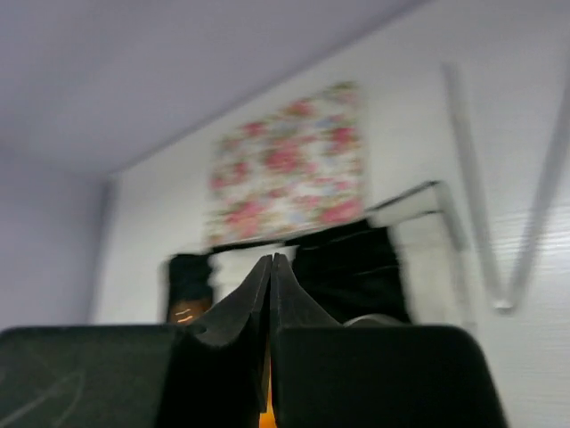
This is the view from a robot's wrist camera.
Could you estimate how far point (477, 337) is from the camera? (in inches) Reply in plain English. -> The range from the camera to point (477, 337) is 12.8 in.
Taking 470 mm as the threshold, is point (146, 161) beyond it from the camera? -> yes
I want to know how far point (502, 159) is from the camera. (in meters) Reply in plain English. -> Seen from the camera, point (502, 159) lies at a depth of 0.356 m.
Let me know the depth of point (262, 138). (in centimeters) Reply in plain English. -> Point (262, 138) lies at roughly 59.3 cm from the camera.
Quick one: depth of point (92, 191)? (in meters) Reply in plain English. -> Along the camera's viewing axis, point (92, 191) is 0.932 m out.
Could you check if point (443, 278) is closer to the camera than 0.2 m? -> no
